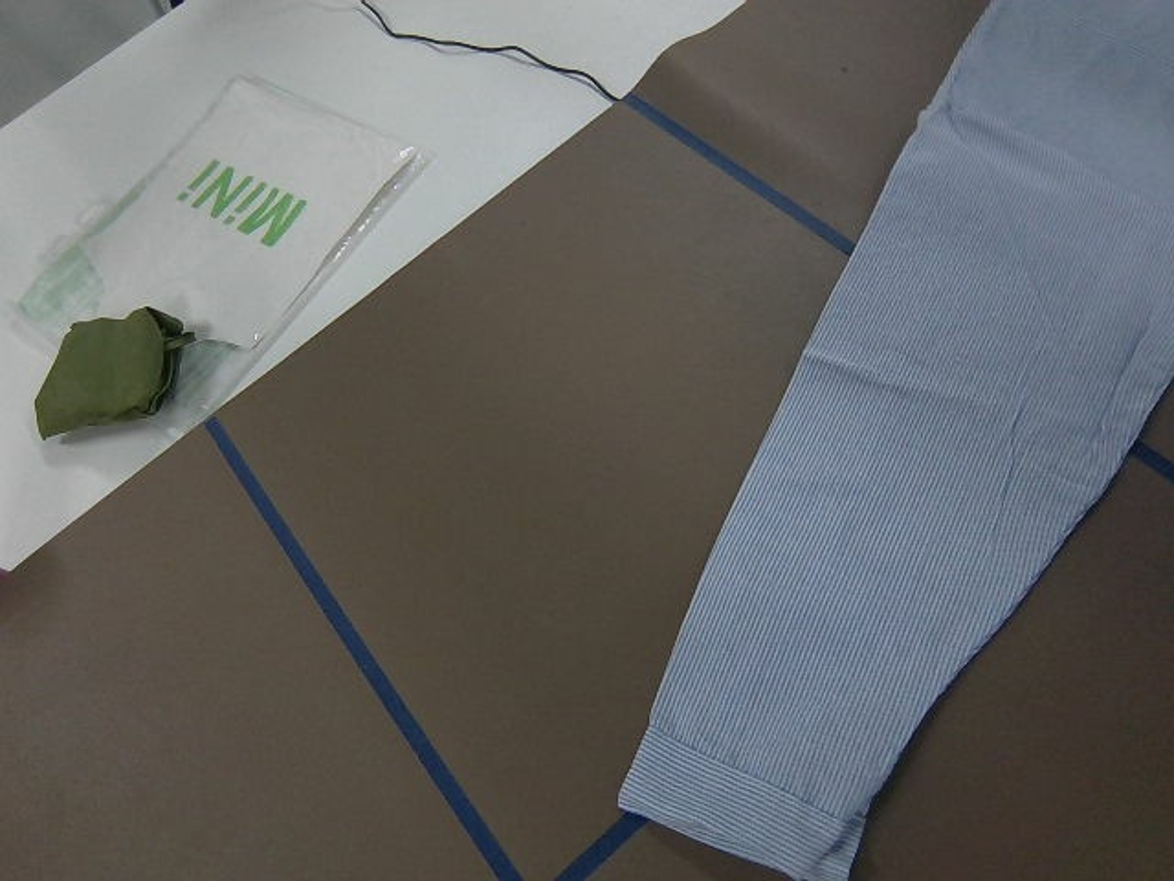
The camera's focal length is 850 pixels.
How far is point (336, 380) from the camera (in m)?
0.605
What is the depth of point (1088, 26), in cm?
60.3
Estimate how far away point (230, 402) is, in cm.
61.8
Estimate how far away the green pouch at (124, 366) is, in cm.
78.8
